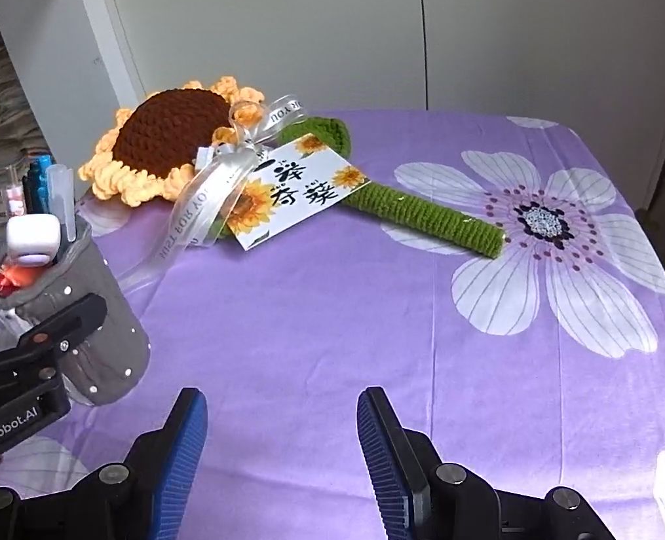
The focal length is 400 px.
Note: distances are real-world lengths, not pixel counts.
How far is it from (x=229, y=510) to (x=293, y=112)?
332 millimetres

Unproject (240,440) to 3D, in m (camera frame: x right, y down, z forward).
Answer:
(-0.046, 0.089, 0.193)

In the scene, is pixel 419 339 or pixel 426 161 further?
pixel 426 161

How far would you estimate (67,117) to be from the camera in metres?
0.645

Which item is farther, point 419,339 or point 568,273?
point 568,273

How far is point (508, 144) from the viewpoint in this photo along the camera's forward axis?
1.304 feet

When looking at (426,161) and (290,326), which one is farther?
(426,161)

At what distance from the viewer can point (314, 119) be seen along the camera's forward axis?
15.26 inches

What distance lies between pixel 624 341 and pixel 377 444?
21.7 centimetres

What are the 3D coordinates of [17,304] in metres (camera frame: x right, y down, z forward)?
(-0.147, 0.015, 0.147)

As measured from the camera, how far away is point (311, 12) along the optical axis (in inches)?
22.02

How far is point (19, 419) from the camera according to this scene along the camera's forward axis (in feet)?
0.338

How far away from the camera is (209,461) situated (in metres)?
0.185

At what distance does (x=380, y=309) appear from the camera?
0.252 m

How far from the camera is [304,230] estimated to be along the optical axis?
0.315 m

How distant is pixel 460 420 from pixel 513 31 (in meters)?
0.628

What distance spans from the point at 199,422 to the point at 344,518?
0.335 feet
